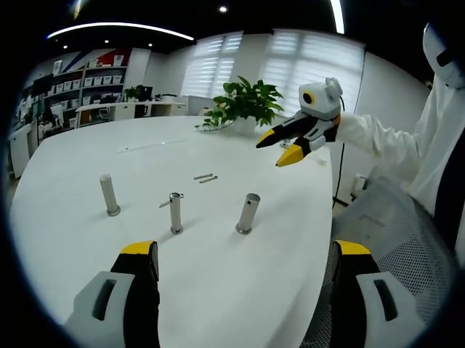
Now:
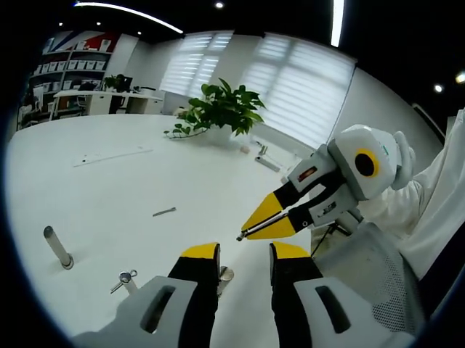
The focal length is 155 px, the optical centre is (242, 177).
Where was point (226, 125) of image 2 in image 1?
[250, 117]
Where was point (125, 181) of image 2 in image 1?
[167, 159]
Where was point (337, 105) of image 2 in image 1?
[354, 92]
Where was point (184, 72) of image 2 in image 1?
[203, 76]
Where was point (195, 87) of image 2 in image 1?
[216, 89]
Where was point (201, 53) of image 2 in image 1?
[216, 56]
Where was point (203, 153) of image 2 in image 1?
[232, 141]
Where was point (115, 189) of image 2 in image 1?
[159, 164]
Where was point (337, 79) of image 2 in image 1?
[350, 66]
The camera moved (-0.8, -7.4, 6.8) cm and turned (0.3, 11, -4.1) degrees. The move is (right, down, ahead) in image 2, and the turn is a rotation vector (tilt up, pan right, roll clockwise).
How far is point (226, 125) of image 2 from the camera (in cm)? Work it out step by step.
Match in image 1: (250, 117)
Lens distortion: small
With the camera's turn undone = (250, 117) rotated by (-0.3, -11, 4.1) degrees = (224, 117)
Disparity in y = 117 - 125 = -8 px, too small to triangulate
Depth by eye ~ 72.7 cm
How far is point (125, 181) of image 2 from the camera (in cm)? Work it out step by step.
Match in image 1: (167, 159)
Lens distortion: too large to triangulate
Depth by eye ~ 27.5 cm
